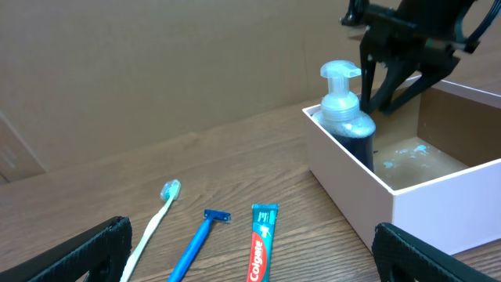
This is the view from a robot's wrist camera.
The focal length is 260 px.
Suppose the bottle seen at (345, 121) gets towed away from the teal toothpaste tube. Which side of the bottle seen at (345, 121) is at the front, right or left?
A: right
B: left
A
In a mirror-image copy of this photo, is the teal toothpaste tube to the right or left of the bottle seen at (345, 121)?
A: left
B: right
B
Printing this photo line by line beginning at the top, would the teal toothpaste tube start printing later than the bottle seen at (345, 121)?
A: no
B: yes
B
